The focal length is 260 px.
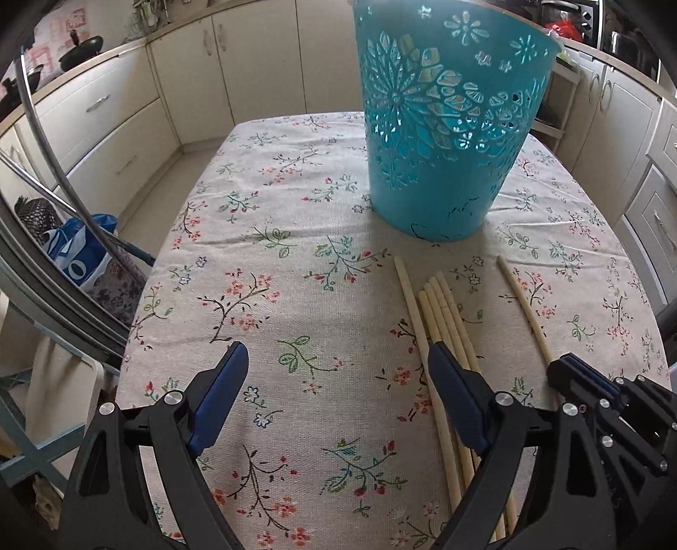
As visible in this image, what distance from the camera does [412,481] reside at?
9.3 cm

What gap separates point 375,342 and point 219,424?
9.2 centimetres

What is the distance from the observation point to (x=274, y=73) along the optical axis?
85.7 cm

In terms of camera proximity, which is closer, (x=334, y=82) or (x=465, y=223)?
(x=465, y=223)

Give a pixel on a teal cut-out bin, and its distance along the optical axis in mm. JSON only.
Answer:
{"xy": [444, 127], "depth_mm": 108}

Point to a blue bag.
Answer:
(80, 254)

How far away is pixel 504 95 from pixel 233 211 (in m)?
0.212

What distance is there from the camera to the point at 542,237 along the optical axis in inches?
7.22

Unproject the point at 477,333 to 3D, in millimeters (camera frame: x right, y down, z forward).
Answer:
(85, 35, 139)

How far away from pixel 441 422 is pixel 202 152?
1523 mm

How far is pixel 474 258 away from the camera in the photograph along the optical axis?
0.173 m

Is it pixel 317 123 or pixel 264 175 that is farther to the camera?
pixel 317 123

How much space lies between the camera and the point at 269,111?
102.2 cm

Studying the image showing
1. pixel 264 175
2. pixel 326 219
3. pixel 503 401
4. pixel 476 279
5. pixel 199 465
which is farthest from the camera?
pixel 264 175

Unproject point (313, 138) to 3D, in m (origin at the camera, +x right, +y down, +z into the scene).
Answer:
(-0.027, -0.163, 0.280)

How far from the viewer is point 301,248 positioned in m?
0.181

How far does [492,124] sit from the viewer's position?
0.098m

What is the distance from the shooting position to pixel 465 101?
0.300 feet

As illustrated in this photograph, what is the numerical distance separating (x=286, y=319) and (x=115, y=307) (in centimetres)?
64.3
